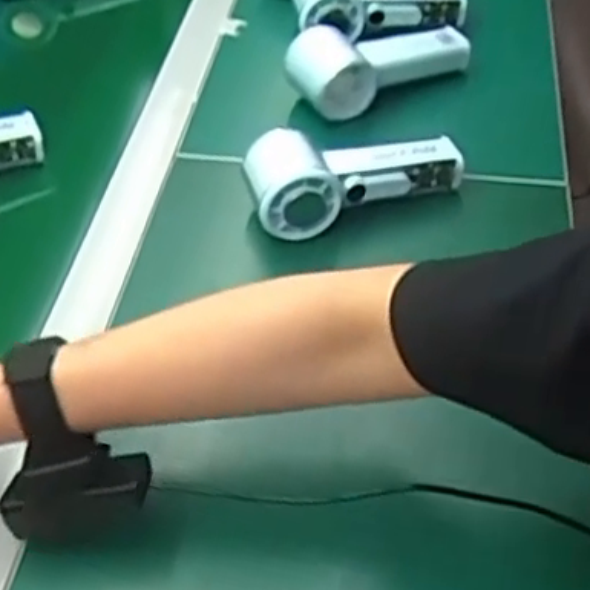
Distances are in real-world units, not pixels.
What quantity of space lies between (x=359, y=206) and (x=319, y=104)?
0.132m

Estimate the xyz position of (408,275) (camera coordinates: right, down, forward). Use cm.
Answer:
(5.1, -0.9, 42.5)

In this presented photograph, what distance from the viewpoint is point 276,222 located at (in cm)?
64.0

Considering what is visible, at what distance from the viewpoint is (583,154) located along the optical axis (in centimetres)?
132.6

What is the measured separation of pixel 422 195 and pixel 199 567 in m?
0.320

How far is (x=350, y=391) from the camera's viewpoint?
45.8cm

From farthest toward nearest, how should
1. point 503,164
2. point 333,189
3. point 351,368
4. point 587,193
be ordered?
point 587,193 > point 503,164 > point 333,189 > point 351,368

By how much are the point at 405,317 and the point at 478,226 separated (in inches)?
11.92

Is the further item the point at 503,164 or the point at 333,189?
the point at 503,164

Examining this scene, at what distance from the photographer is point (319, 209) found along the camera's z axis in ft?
2.128

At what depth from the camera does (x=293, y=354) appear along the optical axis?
0.442 metres

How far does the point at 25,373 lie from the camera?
0.461 meters

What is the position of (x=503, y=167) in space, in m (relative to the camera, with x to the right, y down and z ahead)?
(0.190, -0.116, 0.846)

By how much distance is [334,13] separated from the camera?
0.813 m

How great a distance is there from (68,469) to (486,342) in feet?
0.710

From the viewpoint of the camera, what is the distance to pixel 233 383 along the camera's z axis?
0.451 metres

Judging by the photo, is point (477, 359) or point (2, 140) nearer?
point (477, 359)

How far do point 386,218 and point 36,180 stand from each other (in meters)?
0.285

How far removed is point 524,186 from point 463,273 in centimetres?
32.0

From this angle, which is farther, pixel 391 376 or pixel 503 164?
pixel 503 164

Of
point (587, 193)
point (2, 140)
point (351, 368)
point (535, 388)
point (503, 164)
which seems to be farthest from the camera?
point (587, 193)

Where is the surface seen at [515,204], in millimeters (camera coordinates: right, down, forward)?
(166, -68, 702)

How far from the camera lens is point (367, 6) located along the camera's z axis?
831 millimetres
